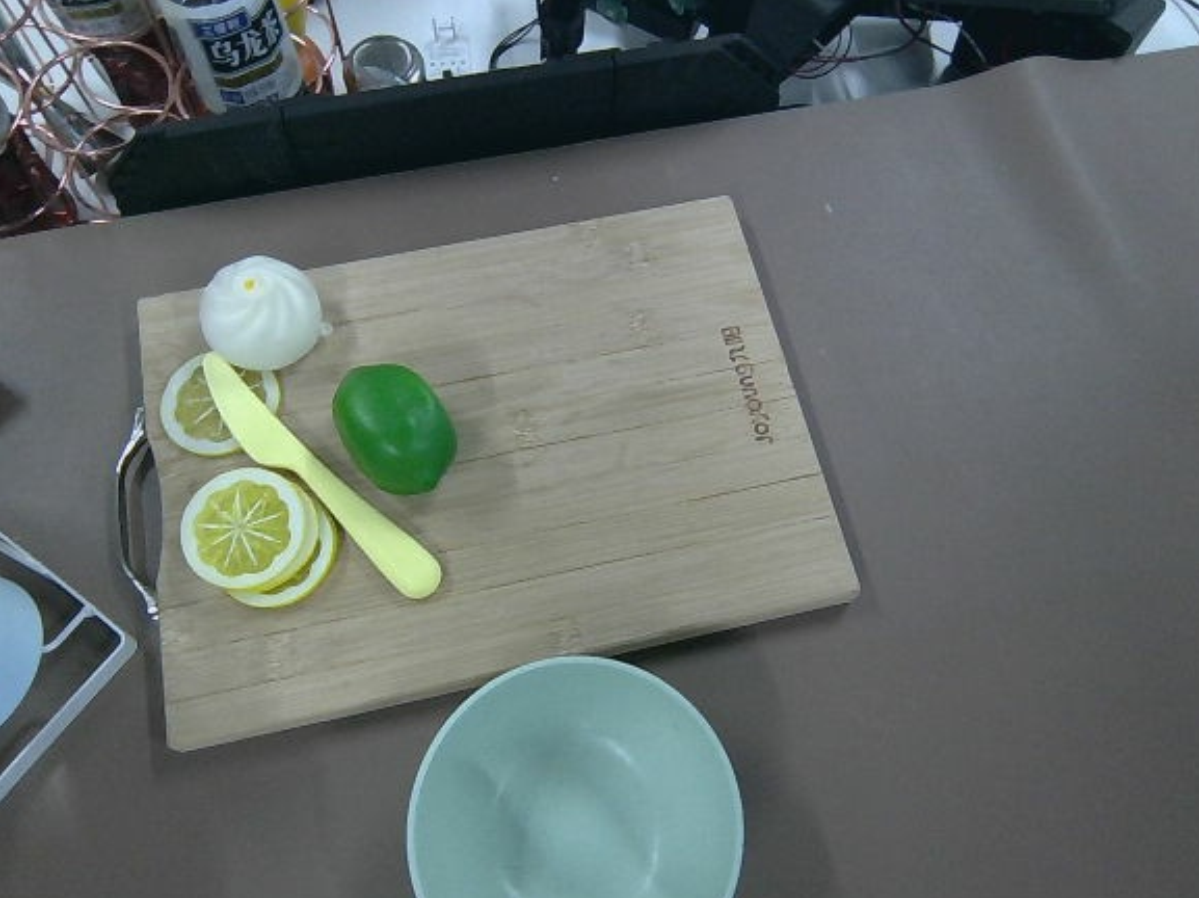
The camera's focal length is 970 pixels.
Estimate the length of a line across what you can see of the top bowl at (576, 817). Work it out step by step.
True size ≈ 13.6 cm
Edges: (408, 825), (740, 825)
Size in pixels = 740 - 408 = 332 px
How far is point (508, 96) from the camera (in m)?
0.54
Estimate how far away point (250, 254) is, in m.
0.55
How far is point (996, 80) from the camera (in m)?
0.61
